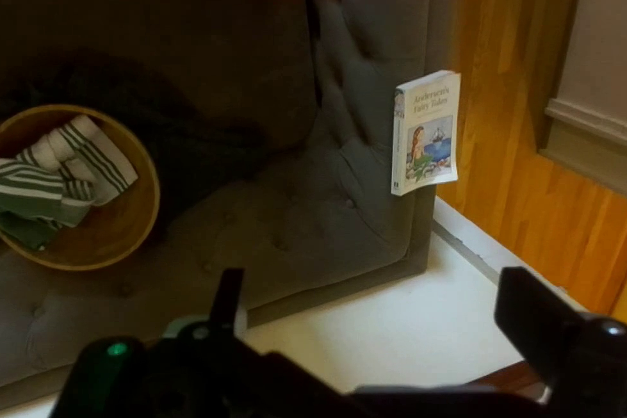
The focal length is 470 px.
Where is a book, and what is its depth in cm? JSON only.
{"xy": [427, 131], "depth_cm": 83.6}
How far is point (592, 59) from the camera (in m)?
1.70
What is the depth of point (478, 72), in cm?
182.0
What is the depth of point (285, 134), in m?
1.05
